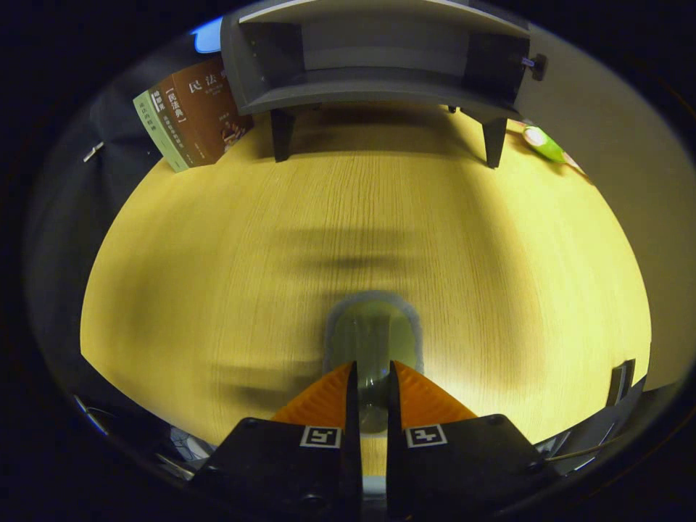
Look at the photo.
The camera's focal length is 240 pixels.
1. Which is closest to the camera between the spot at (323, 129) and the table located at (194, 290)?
The table located at (194, 290).
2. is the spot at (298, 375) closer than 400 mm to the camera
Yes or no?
Yes
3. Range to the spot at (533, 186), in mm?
Around 282 mm.
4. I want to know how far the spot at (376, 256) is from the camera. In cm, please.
About 24.0 cm.
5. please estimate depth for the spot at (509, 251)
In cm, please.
About 23.0 cm from the camera.
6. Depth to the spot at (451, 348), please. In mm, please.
About 188 mm.
